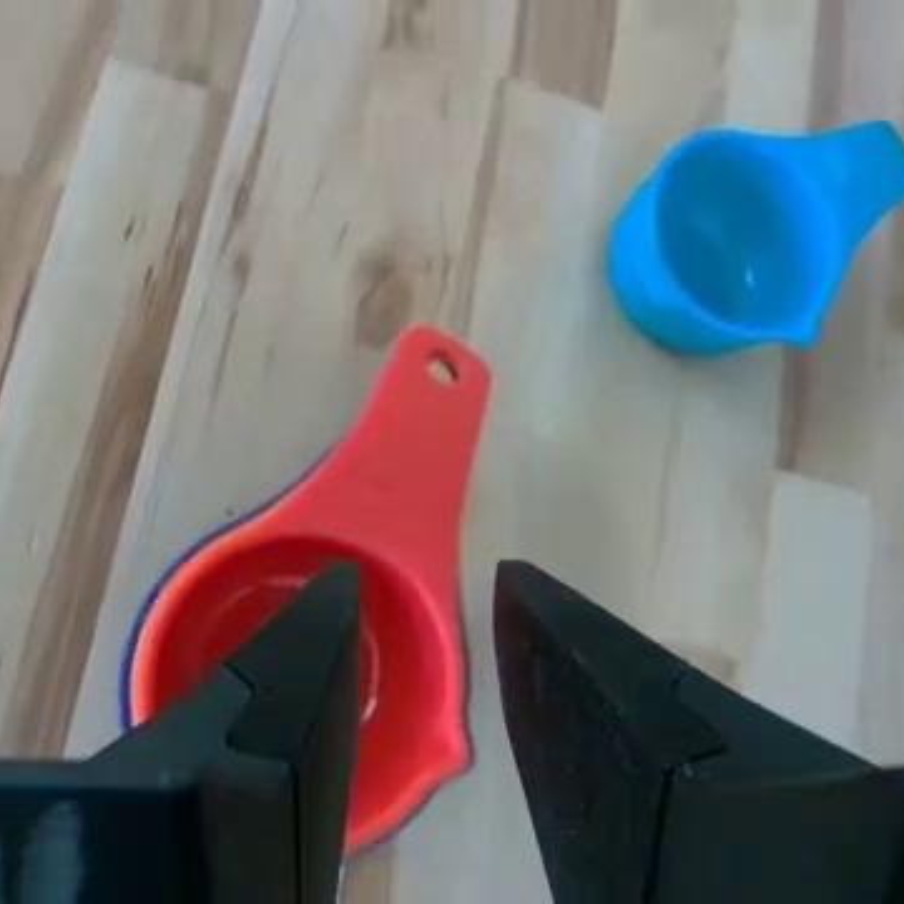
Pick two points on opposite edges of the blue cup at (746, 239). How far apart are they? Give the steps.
Actual span: about 8.8 cm
Endpoints: (607, 248), (868, 233)
Apparent span = sqrt((868 - 607)^2 + (248 - 233)^2) = 261 px
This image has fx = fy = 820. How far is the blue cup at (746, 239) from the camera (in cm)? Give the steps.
Distance = focal length * actual span / apparent span = 820 * 8.8 / 261 = 27.6 cm
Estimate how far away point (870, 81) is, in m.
0.343
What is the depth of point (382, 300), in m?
0.277
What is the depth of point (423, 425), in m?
0.215
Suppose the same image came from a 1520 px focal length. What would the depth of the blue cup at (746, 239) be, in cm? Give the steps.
Distance = focal length * actual span / apparent span = 1520 * 8.8 / 261 = 51.2 cm
